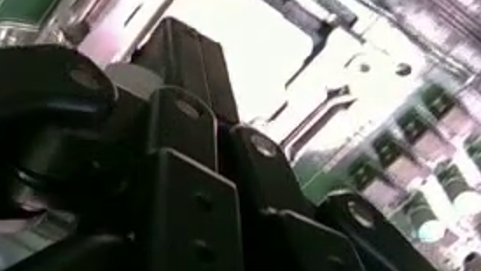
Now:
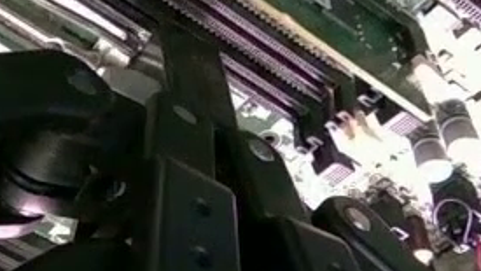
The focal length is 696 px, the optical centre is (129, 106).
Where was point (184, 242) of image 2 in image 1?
on the gripper
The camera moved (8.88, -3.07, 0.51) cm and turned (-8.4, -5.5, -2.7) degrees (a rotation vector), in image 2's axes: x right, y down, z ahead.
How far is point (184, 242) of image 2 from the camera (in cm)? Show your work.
Same point in image 1: it moves with the camera, so can't triangulate
Estimated depth ≈ 8.5 cm
